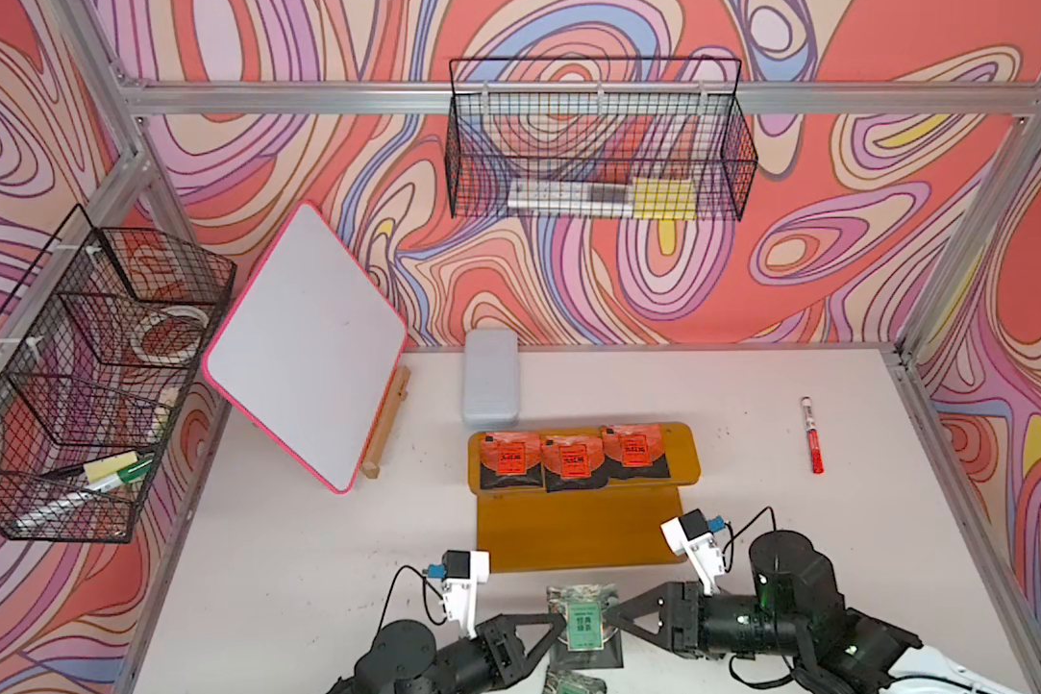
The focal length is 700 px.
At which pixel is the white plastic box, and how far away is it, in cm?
(490, 365), 118.3 cm
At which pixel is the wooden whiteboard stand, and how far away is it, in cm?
(382, 434), 105.0 cm
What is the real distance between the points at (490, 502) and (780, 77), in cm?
69.5
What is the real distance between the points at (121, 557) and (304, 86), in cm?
65.9
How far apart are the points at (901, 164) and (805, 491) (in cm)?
49.1
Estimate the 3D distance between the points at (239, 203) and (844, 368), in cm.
101.3
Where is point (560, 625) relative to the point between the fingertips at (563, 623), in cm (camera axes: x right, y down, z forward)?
-0.3, 0.0, -0.6
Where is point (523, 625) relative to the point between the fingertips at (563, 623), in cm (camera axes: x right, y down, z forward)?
-4.3, -0.6, -2.8
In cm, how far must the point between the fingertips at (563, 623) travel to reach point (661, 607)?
11.5
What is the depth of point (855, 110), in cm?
95.2
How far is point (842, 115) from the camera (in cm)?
95.7
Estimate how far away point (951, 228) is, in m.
1.082
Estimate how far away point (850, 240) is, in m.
1.111
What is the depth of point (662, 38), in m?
0.885
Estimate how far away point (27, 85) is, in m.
0.765
